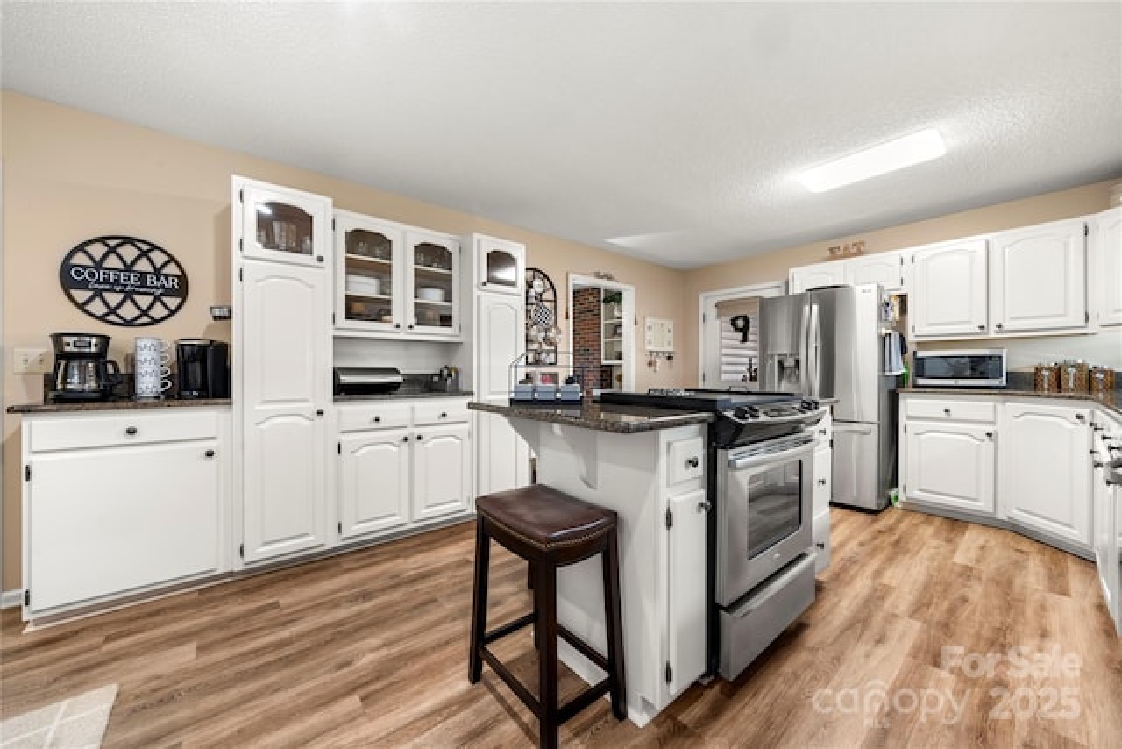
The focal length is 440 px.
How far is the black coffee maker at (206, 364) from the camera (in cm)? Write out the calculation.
Edges: (203, 338), (203, 398)
Actual size ~ 32.6 cm
Size in pixels = 398 - 338 = 60 px
Distance from the camera = focal length * actual size / size in pixels = 440 * 32.6 / 60 = 239.1 cm
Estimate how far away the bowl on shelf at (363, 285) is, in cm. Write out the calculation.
Edges: (346, 284), (380, 286)
Actual size ~ 23.9 cm
Size in pixels = sqrt((380 - 346)**2 + (286 - 284)**2) = 34 px
Distance from the camera = focal length * actual size / size in pixels = 440 * 23.9 / 34 = 309.3 cm
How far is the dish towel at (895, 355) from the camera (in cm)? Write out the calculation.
Edges: (893, 329), (893, 376)
Actual size ~ 38.0 cm
Size in pixels = 376 - 329 = 47 px
Distance from the camera = focal length * actual size / size in pixels = 440 * 38.0 / 47 = 355.7 cm
